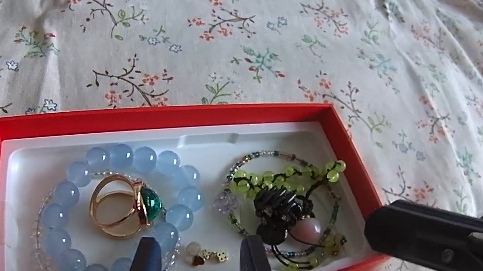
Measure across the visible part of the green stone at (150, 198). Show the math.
Real span ≈ 1.3 cm
Edge pixels: (148, 187), (155, 217)
Span in pixels = √((155 - 148)² + (217 - 187)²) = 31 px
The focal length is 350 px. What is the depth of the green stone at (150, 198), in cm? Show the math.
Depth = focal length · real span / span in pixels = 350 · 1.3 / 31 = 14.7 cm
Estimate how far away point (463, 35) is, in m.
0.357
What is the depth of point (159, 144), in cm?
17.1
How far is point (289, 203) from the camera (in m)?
0.152
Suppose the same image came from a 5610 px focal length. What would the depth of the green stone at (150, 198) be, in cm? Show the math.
Depth = focal length · real span / span in pixels = 5610 · 1.3 / 31 = 235.3 cm
